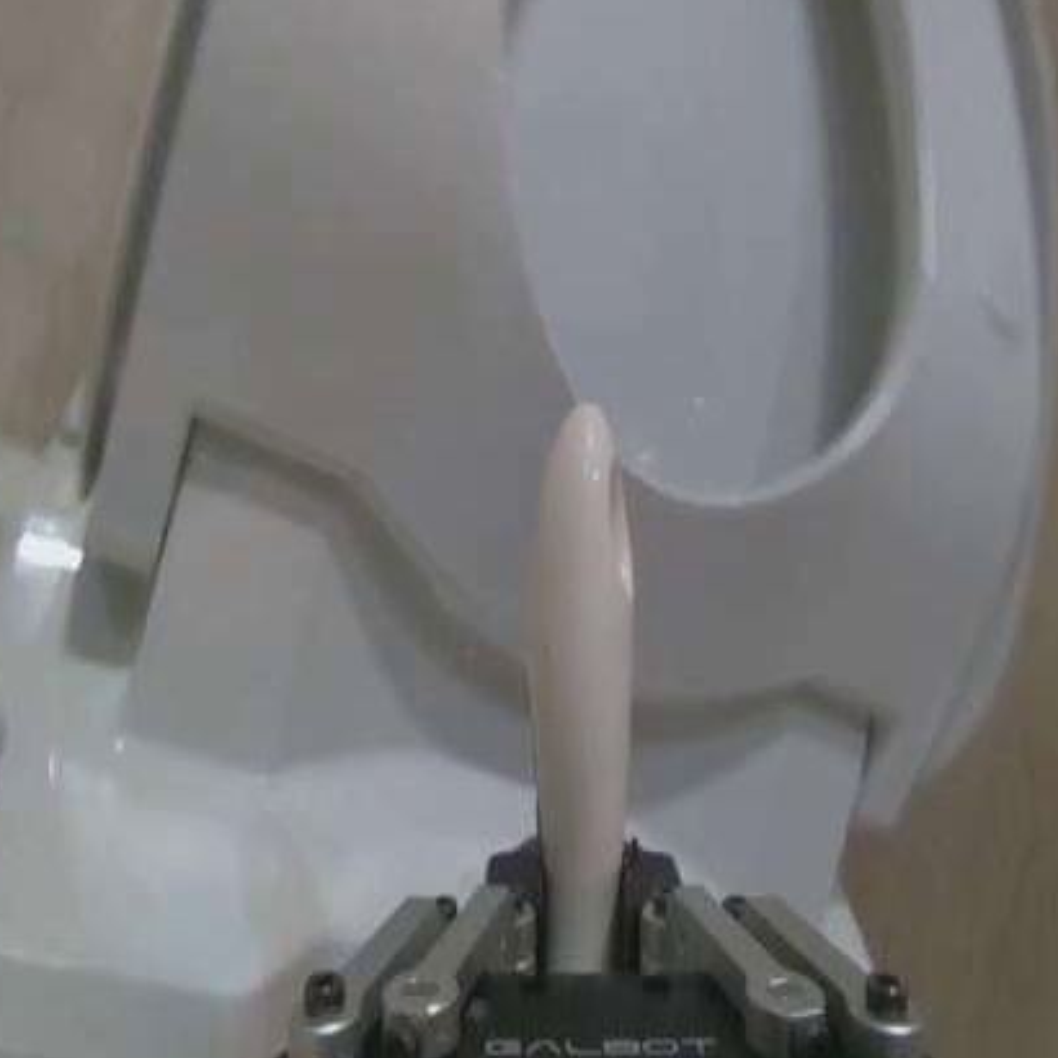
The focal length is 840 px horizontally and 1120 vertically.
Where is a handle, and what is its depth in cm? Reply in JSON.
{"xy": [587, 656], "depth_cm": 16.0}
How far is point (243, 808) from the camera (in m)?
0.277
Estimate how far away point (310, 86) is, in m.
0.251
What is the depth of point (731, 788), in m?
0.346
